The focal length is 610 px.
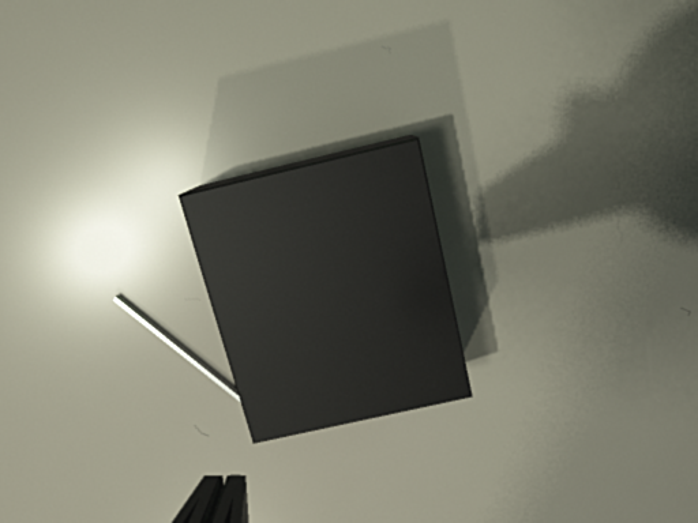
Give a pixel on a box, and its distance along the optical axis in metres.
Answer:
[330, 289], 0.201 metres

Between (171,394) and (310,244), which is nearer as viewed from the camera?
(310,244)

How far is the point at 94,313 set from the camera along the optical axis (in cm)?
23.5

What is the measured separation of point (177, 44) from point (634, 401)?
218 mm

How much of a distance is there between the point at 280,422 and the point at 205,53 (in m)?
0.131

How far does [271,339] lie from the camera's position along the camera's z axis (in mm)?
205

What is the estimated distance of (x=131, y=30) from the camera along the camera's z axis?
0.211 metres

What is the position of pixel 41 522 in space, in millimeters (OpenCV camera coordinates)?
(-129, 109, 256)

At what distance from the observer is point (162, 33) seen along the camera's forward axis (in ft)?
0.692

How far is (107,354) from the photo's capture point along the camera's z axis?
238mm

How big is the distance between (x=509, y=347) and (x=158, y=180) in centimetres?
14.7

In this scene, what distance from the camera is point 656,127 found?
0.217 m

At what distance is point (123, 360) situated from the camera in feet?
0.784

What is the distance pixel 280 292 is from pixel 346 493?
0.102 m

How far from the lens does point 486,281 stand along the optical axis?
9.08 inches

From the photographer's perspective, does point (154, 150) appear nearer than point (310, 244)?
No

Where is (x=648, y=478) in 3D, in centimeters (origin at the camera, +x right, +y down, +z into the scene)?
(12.2, 8.9, 24.9)

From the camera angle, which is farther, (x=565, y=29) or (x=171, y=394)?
(x=171, y=394)
